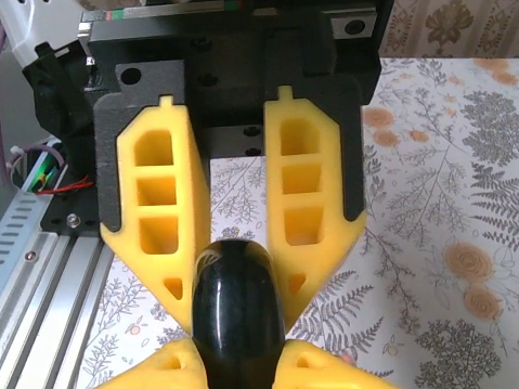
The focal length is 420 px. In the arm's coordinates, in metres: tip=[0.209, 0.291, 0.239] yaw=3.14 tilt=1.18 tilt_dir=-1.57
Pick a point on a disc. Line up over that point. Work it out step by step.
Disc: at (233, 335)
Where the gripper would land: (239, 365)
Gap right in the picture ≈ -0.001 m
Gap up in the picture ≈ 0.000 m
Picture right, in the arm's axes = (cos(yaw), sin(yaw)) = (cos(3.14), sin(3.14)) = (-1.000, 0.002)
Picture up, in the arm's axes = (-sin(yaw), cos(yaw)) = (-0.002, -1.000)
Move = gap right × picture right + gap up × picture up = -0.001 × (-1.000, 0.002) + 0.000 × (-0.002, -1.000) = (0.001, 0.000) m
Target = tip + move = (0.209, 0.291) + (0.001, 0.000) = (0.210, 0.291) m
Length of the move = √(0.001² + 0.000²) = 0.001 m
Lined up to begin with (within 0.02 m)? 0.001 < 0.02, so yes
